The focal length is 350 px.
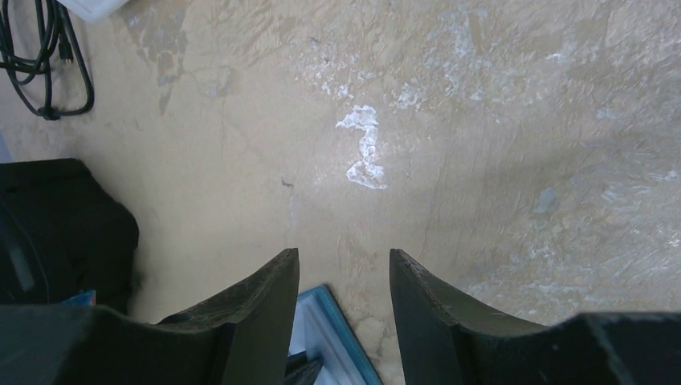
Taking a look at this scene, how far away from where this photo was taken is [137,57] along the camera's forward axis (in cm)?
36.4

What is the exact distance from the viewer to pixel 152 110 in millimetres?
373

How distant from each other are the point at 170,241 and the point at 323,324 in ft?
0.77

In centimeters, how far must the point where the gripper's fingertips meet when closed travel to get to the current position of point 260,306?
6.9

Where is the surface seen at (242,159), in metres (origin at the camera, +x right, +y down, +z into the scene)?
(-0.094, -0.035, 0.315)

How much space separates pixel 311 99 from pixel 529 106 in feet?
0.48

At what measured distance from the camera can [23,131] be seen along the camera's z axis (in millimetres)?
593

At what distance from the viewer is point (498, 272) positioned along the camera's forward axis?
0.706 feet

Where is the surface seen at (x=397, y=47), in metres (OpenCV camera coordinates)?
(0.032, -0.093, 0.216)

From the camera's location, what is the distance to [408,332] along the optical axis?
9.7 cm

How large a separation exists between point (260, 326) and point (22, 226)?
42.4 centimetres

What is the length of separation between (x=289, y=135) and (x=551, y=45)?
184mm

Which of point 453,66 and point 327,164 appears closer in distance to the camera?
point 453,66

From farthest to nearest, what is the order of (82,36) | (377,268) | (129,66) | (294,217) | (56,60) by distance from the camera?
1. (56,60)
2. (82,36)
3. (129,66)
4. (294,217)
5. (377,268)

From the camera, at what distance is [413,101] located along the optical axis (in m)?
0.22

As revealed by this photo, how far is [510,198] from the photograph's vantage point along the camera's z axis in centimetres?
20.2

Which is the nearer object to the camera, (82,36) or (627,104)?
(627,104)

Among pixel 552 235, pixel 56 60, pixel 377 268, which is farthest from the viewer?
pixel 56 60

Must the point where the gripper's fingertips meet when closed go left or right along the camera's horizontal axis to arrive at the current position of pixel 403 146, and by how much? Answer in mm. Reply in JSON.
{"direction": "right", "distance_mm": 39}

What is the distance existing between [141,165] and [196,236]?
0.12 meters

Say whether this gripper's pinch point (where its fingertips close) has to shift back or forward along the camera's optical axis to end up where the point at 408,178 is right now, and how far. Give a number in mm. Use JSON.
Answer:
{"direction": "forward", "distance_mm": 85}

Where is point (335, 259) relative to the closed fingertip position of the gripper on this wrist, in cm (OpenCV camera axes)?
(-0.8, 2.4, 13.6)

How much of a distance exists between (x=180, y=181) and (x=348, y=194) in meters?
0.22

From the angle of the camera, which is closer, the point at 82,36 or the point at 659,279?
the point at 659,279

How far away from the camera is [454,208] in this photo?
0.725 feet

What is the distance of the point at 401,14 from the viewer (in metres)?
0.21

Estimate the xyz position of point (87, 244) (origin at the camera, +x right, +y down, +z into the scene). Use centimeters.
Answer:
(-29.9, 5.4, 39.8)
